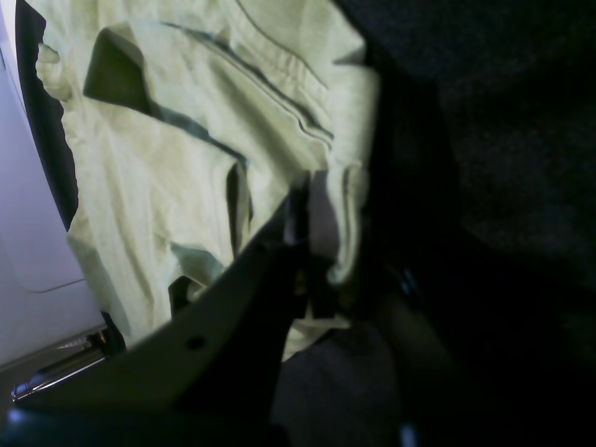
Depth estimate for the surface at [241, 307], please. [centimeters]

~6.8 cm

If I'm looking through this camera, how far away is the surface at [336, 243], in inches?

~3.6 in

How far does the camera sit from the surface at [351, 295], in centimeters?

~9.0 cm

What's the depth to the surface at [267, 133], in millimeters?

~133 mm

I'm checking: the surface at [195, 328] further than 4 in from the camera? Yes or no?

No

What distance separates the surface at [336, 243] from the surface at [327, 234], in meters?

~0.003 m

